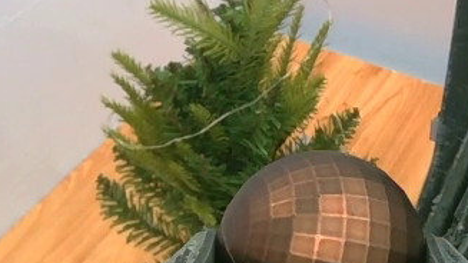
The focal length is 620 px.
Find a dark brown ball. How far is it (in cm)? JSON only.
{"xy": [322, 240], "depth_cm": 12.2}
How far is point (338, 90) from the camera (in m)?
0.949
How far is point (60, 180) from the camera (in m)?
0.845
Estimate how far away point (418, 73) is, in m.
1.013
